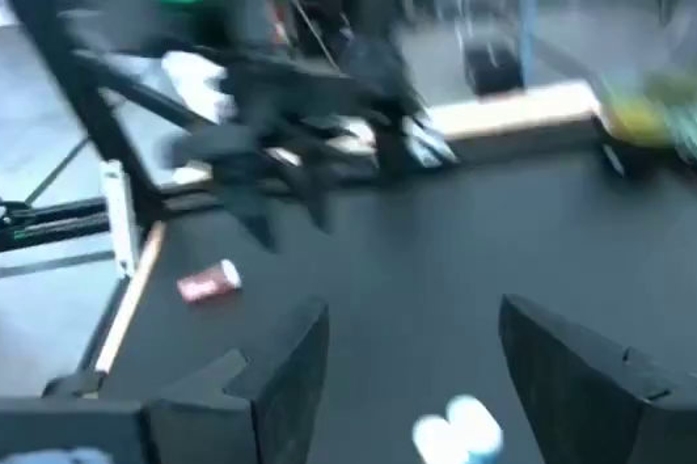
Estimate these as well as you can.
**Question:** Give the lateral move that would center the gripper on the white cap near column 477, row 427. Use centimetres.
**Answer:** right 5.8

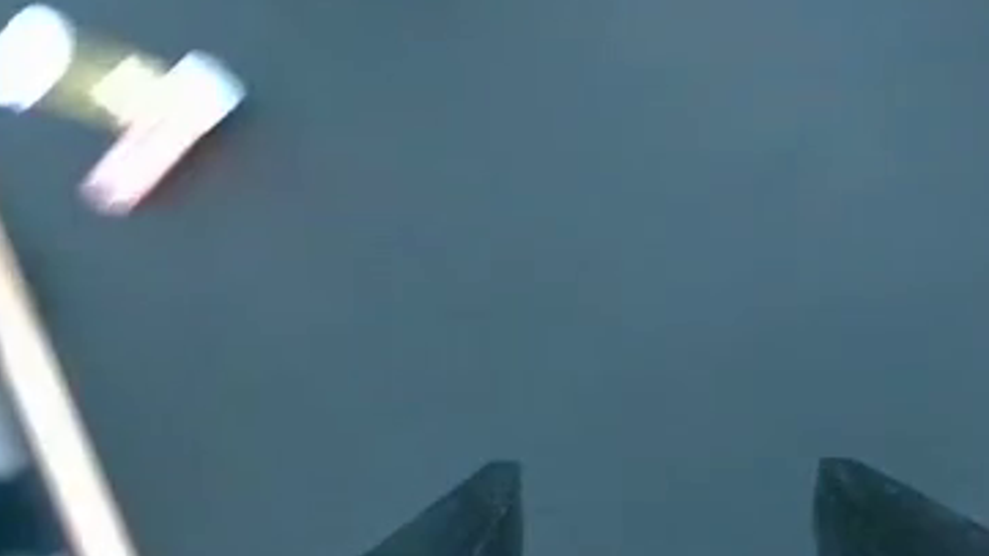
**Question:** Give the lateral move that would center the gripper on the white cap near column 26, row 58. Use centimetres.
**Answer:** left 22.1

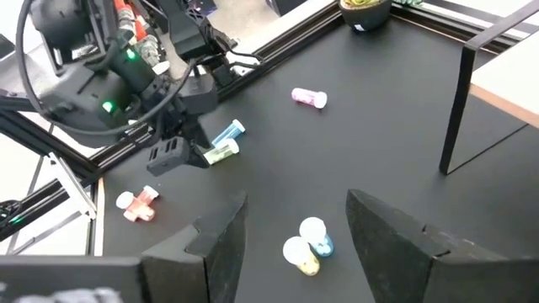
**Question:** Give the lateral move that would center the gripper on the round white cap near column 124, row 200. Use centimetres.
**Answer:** left 24.5

